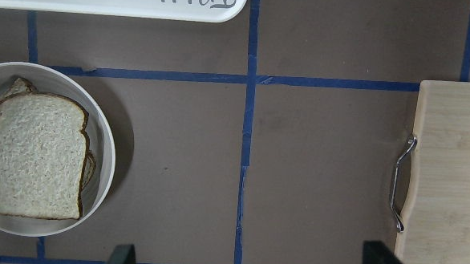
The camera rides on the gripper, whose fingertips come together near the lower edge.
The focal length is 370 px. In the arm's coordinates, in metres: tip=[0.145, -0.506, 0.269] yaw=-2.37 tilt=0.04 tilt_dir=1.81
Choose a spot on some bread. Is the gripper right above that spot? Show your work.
Bread: at (36, 147)
Going straight down, the gripper lands at: (235, 137)
Gap right in the image ≈ -0.211 m
Gap up in the image ≈ 0.000 m
Image right, in the arm's axes = (cos(yaw), sin(yaw)) = (cos(-2.37), sin(-2.37)) = (-0.717, -0.697)
Image up, in the arm's axes = (-sin(yaw), cos(yaw)) = (0.697, -0.717)
Move = gap right · image right + gap up · image up = -0.211 · (-0.717, -0.697) + 0.000 · (0.697, -0.717) = (0.151, 0.147) m
Target = tip + move = (0.145, -0.506) + (0.151, 0.147) = (0.296, -0.359) m
Length of the move = √(0.151² + 0.147²) = 0.211 m
Lined up (within 0.02 m)? 0.211 ≥ 0.02, so no
